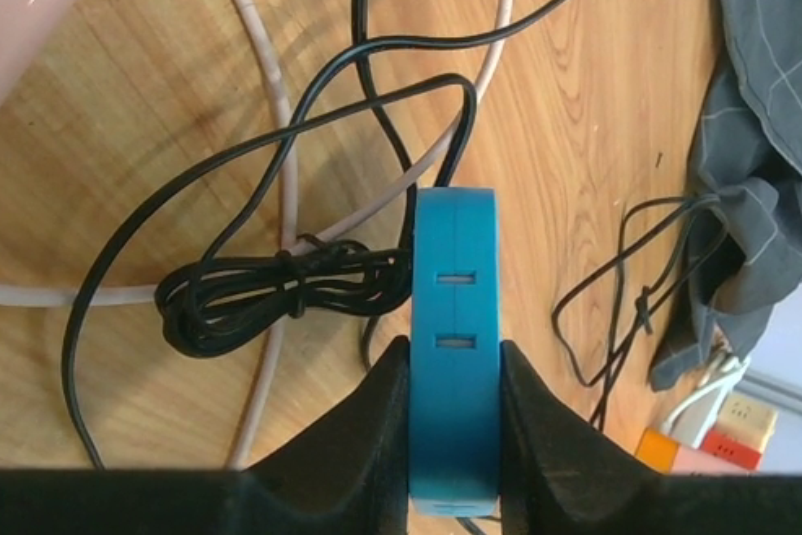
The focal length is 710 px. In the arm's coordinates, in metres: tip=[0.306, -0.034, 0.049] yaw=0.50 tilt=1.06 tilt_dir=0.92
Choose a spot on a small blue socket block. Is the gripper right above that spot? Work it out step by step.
Small blue socket block: at (454, 301)
Spot straight below the gripper: (380, 317)
Gap right in the picture: about -0.011 m (measured parallel to the ground, though from here the point appears right of the landing spot)
Gap up in the picture: about 0.020 m
Picture right, in the arm's axes = (cos(yaw), sin(yaw)) = (cos(0.50), sin(0.50)) = (0.878, 0.479)
Picture up, in the arm's axes = (-sin(yaw), cos(yaw)) = (-0.479, 0.878)
Move = gap right * picture right + gap up * picture up = -0.011 * (0.878, 0.479) + 0.020 * (-0.479, 0.878) = (-0.019, 0.012) m
Goal = tip + move = (0.306, -0.034) + (-0.019, 0.012) = (0.287, -0.022) m
Length of the move = sqrt((-0.019)^2 + 0.012^2) = 0.022 m
Lined up (within 0.02 m)? 0.022 >= 0.02, so no
